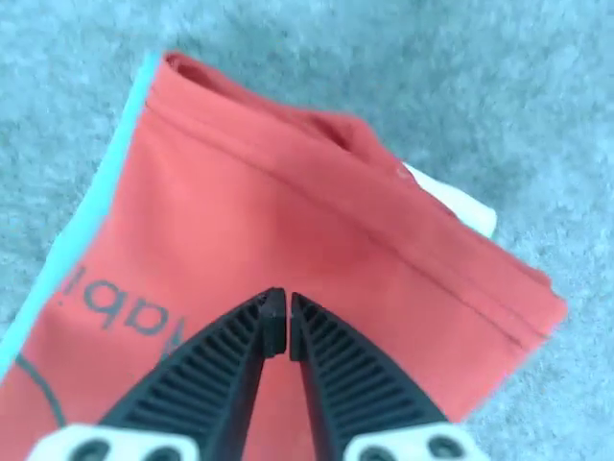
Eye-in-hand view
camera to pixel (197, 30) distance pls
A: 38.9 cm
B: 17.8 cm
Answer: B
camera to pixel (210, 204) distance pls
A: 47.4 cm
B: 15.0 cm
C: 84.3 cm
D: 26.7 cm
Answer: B
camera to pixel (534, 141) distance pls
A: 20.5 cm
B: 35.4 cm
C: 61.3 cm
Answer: A
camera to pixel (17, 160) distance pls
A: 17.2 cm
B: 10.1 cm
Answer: A
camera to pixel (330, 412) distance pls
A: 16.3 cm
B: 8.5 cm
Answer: B
